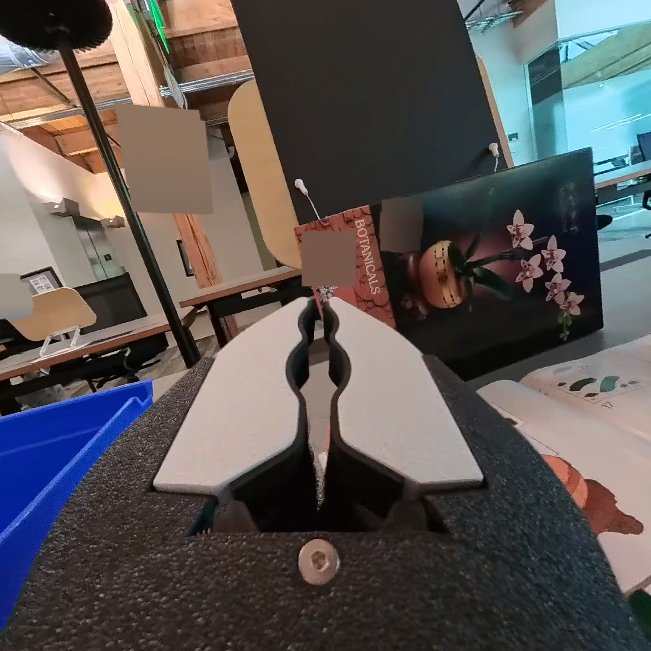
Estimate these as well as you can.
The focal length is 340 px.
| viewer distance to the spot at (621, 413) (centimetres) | 24.6 |
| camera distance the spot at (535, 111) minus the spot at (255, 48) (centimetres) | 458.8 |
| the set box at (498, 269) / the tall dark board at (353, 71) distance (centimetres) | 30.7 |
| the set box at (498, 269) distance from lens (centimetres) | 33.2 |
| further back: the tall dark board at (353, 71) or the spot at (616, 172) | spot at (616, 172) |
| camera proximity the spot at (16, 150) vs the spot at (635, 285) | spot at (635, 285) |
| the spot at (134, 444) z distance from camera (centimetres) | 7.1 |
